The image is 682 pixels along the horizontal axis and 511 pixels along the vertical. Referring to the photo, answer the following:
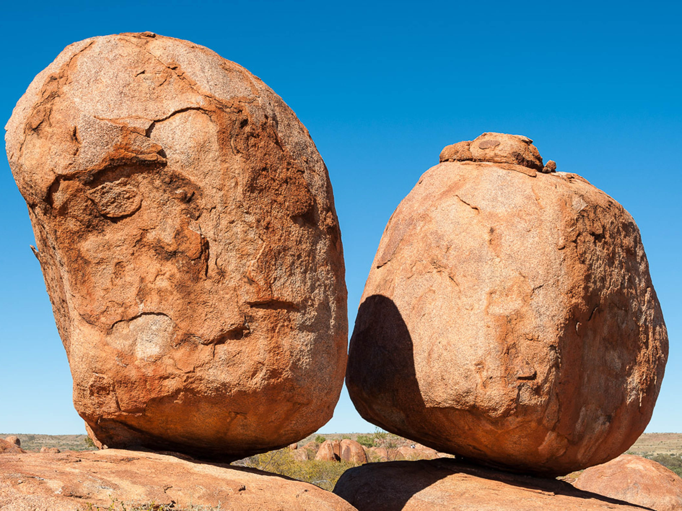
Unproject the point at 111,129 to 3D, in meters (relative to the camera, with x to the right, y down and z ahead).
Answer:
(-1.43, -0.79, 4.72)

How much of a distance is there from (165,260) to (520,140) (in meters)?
4.00

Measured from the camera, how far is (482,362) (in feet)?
20.0

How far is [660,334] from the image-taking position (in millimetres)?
7559

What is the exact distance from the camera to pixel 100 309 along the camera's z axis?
192 inches

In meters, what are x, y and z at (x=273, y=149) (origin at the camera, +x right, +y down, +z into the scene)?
(-0.46, -0.72, 5.16)

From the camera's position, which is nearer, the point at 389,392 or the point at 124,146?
the point at 124,146

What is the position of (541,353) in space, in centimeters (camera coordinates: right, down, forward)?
(160, 78, 613)

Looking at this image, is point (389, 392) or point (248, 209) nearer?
point (248, 209)

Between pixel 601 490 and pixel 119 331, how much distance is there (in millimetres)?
8567

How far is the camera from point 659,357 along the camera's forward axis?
7.47m

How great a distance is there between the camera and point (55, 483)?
402 cm

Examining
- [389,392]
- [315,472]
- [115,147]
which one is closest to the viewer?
[115,147]

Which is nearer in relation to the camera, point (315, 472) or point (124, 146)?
point (124, 146)

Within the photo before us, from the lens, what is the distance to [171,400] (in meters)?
4.94

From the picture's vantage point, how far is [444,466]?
6908 mm

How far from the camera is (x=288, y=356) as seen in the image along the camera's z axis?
5.02m

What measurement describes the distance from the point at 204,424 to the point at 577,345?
3.20 m

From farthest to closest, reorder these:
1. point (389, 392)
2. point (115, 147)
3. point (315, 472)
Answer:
point (315, 472), point (389, 392), point (115, 147)

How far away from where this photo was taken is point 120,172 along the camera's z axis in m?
4.76

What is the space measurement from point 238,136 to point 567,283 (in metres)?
3.06

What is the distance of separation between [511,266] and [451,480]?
6.29 ft

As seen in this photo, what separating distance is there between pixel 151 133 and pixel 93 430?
220 cm
